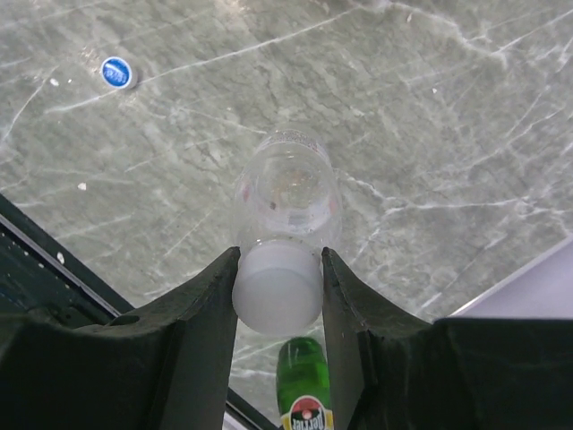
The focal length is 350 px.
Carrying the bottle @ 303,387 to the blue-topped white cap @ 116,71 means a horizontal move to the left in the frame.
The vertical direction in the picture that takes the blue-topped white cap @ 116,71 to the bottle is down.
